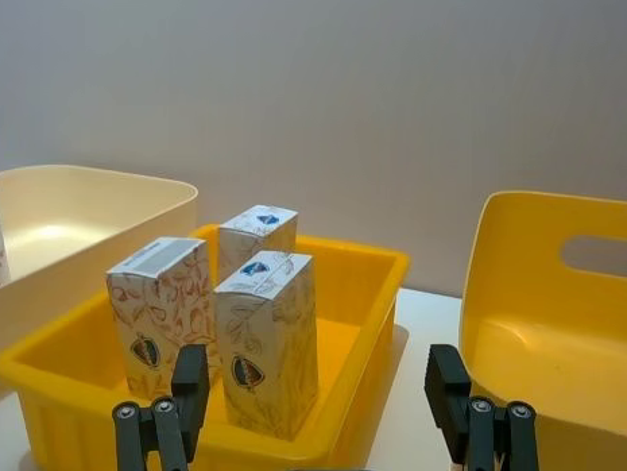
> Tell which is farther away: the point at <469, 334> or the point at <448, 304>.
The point at <448, 304> is the more distant one.
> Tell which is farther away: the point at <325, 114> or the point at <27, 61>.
The point at <27, 61> is the more distant one.
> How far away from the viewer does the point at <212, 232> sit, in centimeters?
Close to 45.0 cm.
